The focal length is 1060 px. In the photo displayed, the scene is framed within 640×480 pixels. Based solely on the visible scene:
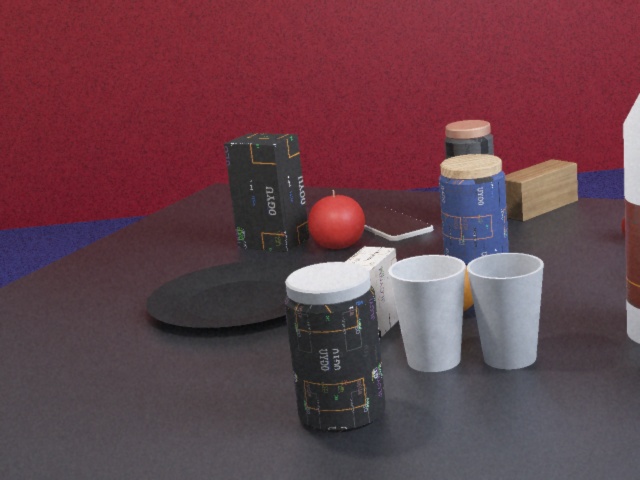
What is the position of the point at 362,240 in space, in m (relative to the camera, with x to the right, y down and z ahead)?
(0.063, 0.001, 1.569)

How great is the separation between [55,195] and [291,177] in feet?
11.055

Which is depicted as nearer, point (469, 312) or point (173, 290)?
point (469, 312)

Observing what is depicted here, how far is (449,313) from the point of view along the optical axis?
3.591ft

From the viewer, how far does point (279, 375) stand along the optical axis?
1.151 meters

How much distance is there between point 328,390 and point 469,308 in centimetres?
33.4

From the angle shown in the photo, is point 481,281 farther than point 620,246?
No

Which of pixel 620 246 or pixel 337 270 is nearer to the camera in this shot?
pixel 337 270

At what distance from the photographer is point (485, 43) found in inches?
177.17

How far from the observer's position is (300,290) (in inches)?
38.49

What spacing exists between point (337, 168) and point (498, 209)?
3.296m

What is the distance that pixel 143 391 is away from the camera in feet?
3.767

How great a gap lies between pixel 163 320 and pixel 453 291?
0.397 meters

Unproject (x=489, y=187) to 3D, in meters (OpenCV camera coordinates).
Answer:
(0.220, -0.068, 1.375)

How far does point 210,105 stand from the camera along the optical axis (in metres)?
4.591

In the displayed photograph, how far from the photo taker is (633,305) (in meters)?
1.127

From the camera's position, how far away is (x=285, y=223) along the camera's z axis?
1.546m

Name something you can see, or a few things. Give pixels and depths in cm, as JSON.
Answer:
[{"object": "cup", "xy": [430, 309], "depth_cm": 108.7}, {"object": "plate", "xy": [224, 295], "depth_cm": 139.6}]
